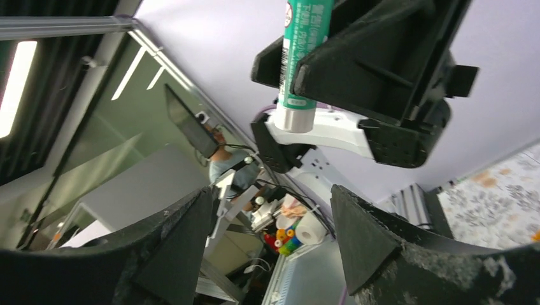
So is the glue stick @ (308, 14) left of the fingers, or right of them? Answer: right
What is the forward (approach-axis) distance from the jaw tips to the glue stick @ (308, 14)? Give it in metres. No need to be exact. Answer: 0.04 meters
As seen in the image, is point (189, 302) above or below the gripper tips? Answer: below
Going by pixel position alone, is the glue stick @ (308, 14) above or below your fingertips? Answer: above
